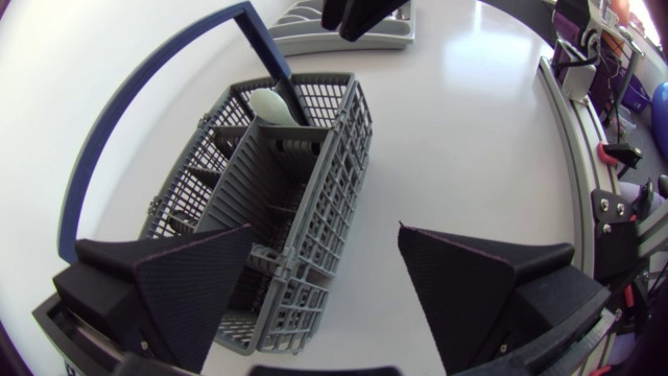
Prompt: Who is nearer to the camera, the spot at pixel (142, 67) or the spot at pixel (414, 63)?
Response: The spot at pixel (142, 67).

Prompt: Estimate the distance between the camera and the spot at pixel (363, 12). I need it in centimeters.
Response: About 11.7 centimeters.

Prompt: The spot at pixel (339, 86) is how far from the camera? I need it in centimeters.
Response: About 20.7 centimeters.

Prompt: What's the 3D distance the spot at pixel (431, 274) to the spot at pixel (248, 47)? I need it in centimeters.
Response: About 72.3 centimeters.

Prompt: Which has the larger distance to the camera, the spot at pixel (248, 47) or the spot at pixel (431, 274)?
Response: The spot at pixel (248, 47).

